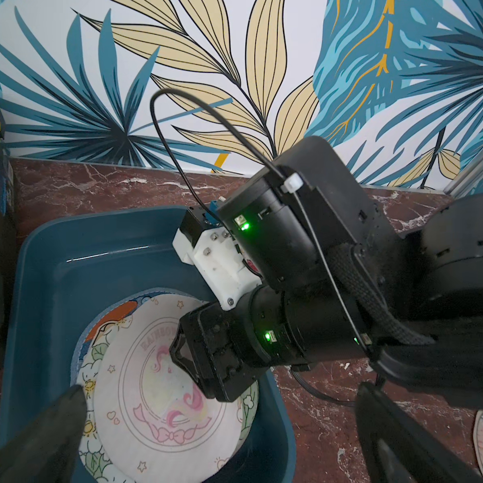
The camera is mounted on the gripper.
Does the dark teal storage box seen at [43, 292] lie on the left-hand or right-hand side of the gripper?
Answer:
left
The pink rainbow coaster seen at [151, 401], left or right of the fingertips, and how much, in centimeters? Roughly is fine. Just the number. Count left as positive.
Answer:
8
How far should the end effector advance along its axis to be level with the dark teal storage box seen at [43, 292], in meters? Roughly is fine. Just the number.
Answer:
0.22
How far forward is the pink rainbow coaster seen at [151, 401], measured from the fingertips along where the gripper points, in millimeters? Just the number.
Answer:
130
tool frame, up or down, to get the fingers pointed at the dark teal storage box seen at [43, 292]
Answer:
down
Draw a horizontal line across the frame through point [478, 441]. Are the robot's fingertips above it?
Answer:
yes
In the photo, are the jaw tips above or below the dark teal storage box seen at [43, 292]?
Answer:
below
